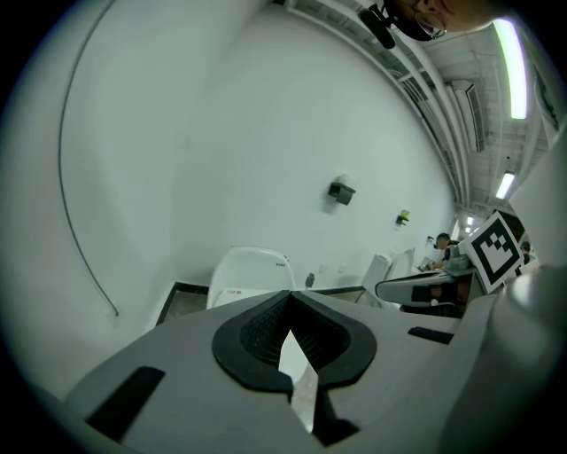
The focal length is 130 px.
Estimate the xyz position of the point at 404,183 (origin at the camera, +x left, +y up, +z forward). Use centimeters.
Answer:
(-135.9, 47.8, 121.8)

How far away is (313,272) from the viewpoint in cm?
116.9

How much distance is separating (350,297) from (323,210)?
1119mm

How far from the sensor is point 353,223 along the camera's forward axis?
1.131 m

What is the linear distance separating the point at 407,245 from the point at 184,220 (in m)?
2.707

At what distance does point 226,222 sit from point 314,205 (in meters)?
0.614

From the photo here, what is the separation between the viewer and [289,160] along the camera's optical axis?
2.634 feet

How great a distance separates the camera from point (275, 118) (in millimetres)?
689

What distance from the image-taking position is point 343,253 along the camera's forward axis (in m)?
1.208

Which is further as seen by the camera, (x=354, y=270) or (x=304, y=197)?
(x=354, y=270)

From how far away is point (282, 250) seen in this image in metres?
0.996

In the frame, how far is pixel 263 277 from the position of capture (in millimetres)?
614

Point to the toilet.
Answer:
(250, 273)

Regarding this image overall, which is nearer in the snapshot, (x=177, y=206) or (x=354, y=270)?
(x=177, y=206)

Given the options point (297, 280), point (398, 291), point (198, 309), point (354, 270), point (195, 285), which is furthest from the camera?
point (354, 270)

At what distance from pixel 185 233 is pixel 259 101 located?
3.086 ft

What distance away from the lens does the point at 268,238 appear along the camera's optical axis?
3.059 ft

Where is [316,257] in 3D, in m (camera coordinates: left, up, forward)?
(-0.259, -0.278, 1.123)
